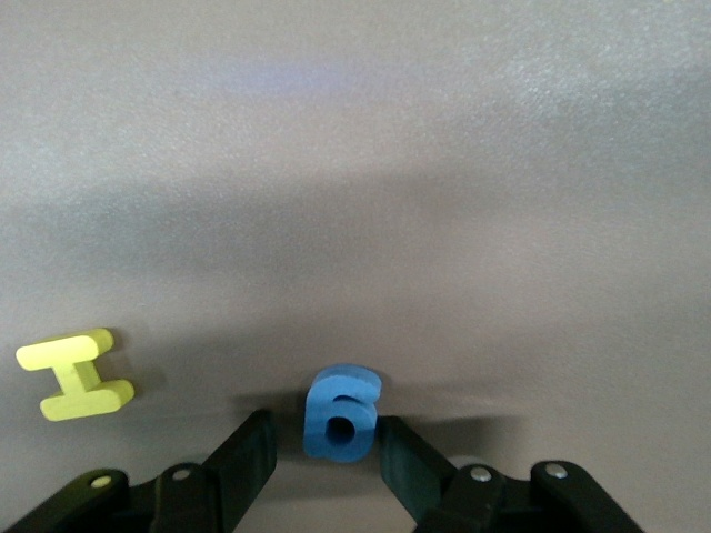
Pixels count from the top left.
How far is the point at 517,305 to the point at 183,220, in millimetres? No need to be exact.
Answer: Approximately 106 mm.
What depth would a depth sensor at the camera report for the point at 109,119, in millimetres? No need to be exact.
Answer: Approximately 128 mm.
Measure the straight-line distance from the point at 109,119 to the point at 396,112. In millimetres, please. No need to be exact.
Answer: Approximately 86 mm.
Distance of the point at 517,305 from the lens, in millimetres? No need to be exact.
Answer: Approximately 130 mm.
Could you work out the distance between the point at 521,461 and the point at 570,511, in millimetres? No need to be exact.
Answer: Approximately 54 mm.
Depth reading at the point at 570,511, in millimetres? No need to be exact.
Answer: Approximately 92 mm.
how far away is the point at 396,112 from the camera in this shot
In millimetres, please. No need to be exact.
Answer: Approximately 119 mm.
